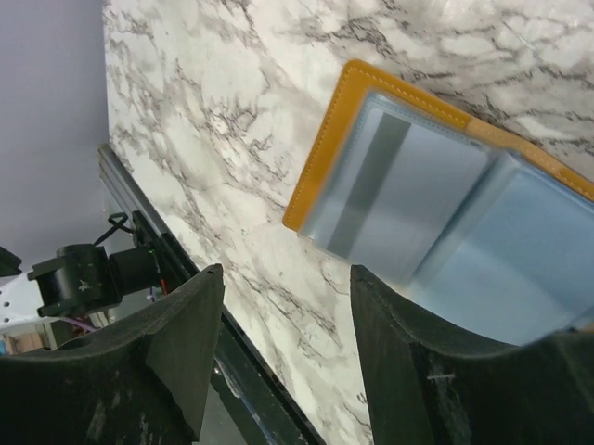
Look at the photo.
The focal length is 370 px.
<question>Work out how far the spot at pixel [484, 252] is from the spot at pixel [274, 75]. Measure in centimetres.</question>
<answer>about 18.7 cm</answer>
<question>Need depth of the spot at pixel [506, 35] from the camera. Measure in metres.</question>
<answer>about 0.148 m</answer>
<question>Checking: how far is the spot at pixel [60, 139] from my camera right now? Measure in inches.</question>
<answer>about 24.6 in</answer>
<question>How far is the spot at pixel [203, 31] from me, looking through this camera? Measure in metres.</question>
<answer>about 0.322 m</answer>
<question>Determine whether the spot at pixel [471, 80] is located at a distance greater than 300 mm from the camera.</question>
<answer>no</answer>
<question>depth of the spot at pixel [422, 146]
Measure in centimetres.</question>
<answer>about 15.8 cm</answer>
